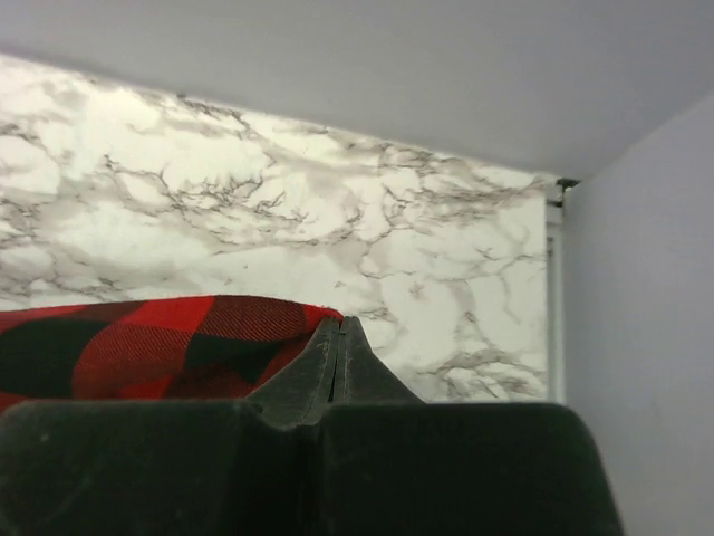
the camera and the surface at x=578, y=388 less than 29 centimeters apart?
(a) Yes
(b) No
(b) No
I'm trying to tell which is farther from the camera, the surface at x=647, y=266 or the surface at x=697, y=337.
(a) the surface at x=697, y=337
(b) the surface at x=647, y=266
(b) the surface at x=647, y=266
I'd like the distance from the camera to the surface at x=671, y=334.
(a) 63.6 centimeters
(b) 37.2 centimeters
(b) 37.2 centimeters
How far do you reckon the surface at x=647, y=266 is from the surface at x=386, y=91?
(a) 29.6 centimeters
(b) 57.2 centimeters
(a) 29.6 centimeters
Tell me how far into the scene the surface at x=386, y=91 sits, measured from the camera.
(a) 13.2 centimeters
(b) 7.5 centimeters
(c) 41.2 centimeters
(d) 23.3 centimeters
(c) 41.2 centimeters
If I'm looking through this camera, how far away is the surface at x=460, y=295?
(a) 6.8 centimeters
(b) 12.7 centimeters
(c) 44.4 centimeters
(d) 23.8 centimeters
(c) 44.4 centimeters
